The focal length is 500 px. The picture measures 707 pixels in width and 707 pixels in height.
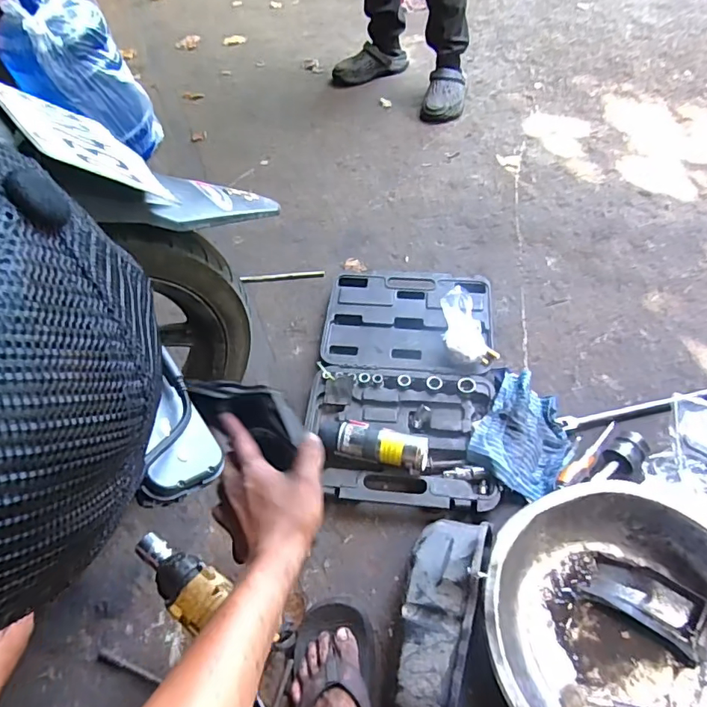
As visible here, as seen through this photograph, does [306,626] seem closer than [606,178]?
Yes

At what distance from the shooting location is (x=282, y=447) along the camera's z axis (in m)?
0.479

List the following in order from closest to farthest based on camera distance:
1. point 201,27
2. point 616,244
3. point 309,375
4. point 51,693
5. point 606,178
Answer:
point 51,693 < point 309,375 < point 616,244 < point 606,178 < point 201,27

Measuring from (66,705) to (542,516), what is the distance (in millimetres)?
745

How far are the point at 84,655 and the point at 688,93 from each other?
6.979 ft

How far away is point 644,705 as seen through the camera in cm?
65.0

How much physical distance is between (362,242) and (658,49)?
145.8 cm

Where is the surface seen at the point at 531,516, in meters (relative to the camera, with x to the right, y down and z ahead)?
(0.249, 0.228, 0.705)

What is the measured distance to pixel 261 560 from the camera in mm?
393

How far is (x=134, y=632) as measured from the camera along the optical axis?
775mm

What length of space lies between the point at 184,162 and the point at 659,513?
1425 mm

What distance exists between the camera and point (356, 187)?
1374 millimetres

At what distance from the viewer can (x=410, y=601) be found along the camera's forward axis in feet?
2.167

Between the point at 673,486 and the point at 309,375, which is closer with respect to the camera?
the point at 673,486

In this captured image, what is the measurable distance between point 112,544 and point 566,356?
0.890 metres

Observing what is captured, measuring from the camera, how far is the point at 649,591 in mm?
709

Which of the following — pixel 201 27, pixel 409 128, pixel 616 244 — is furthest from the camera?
pixel 201 27

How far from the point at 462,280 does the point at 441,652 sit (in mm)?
684

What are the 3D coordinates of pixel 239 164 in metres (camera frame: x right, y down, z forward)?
(-0.327, -0.543, 1.444)

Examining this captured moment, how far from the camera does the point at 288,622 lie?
73.6cm

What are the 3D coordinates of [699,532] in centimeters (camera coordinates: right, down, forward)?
(46.8, 24.2, 68.2)

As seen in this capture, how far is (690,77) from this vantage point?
1656 mm

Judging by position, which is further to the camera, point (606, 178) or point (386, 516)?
point (606, 178)
